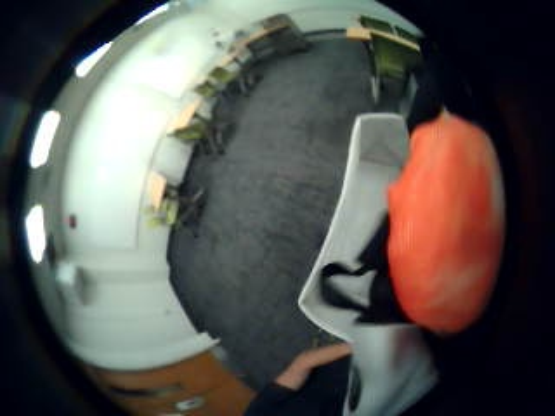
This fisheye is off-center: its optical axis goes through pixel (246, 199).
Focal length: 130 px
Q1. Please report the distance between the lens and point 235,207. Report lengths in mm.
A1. ~1507 mm

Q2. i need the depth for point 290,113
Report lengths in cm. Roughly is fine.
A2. ~125 cm

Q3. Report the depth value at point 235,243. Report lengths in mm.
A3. ~1418 mm

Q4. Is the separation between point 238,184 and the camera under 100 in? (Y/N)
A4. Y

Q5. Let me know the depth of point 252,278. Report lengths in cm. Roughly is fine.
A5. ~120 cm

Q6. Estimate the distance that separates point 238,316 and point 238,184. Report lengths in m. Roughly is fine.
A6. ~1.53 m

